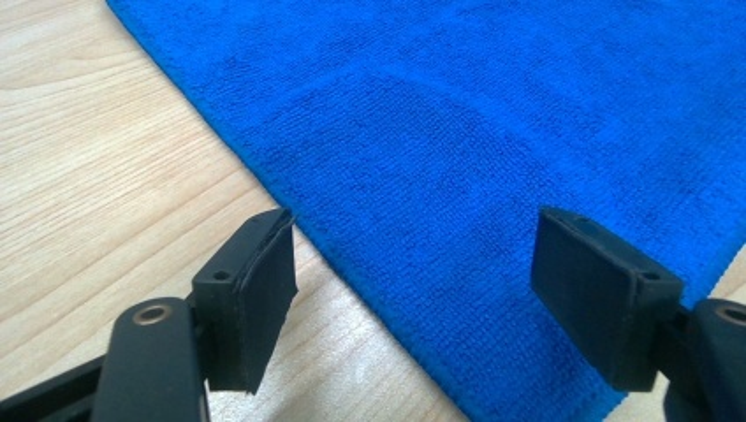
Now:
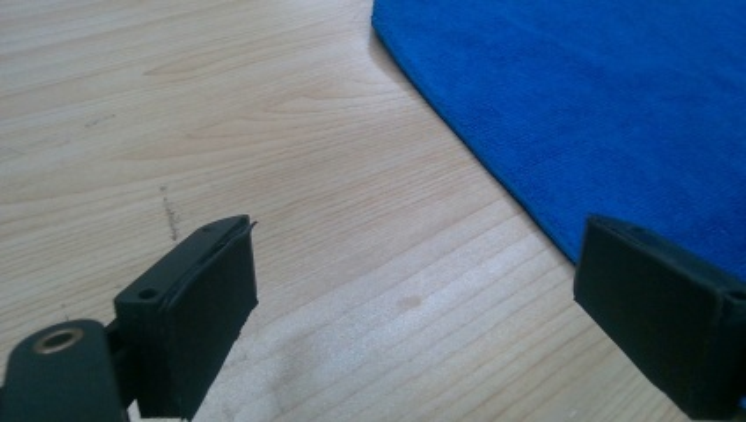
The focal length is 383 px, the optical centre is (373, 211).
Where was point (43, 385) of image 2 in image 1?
on the gripper
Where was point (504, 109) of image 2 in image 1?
[256, 59]
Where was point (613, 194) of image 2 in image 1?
[380, 136]
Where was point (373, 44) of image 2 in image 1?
[106, 11]
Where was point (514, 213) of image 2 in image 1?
[251, 186]
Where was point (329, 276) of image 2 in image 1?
out of view
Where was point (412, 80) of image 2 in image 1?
[144, 44]
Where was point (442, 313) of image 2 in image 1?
hidden
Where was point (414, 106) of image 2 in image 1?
[144, 76]
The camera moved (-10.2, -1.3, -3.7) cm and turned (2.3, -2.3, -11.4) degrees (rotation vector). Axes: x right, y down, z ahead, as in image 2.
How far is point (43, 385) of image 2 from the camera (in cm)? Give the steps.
In image 1: it moves with the camera, so can't triangulate
Depth by eye ≈ 5.1 cm
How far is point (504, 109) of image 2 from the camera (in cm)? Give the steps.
In image 1: (256, 59)
Lens distortion: small
With the camera's turn undone = (256, 59) rotated by (-2.3, 2.3, 11.4) degrees = (304, 60)
Disparity in x = 304 − 504 = -200 px
Pixels from centre = 304 − 373 = -69 px
Depth = (focal length × move right − pixels from centre × move ahead) ÷ disparity = (383 × (-10.2) − (-69) × (-3.7)) ÷ (-200) = (-3906.6 − 255.3) ÷ (-200) = -4161.9 ÷ (-200) = 20.8 cm
